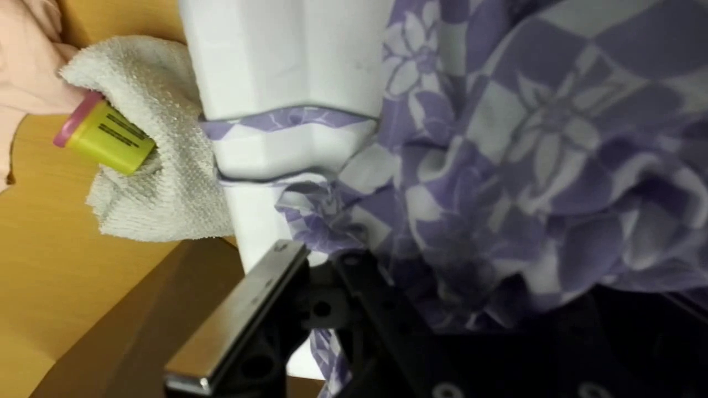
<question>distance from the small yellow tub @ x=118, y=137 to the spot at pixel x=227, y=360? Measure in centimetres. Leave out the unit.</question>
<answer>27.9</answer>
<question>How far does the camera sit from the small yellow tub @ x=118, y=137? Measure in centimetres. Leave out the unit.</question>
<answer>30.4</answer>
<question>How much further from the lens than the spot at pixel x=234, y=99 is the spot at pixel x=240, y=198? Measure in centimetres. Leave out the unit.</question>
<answer>2.7</answer>
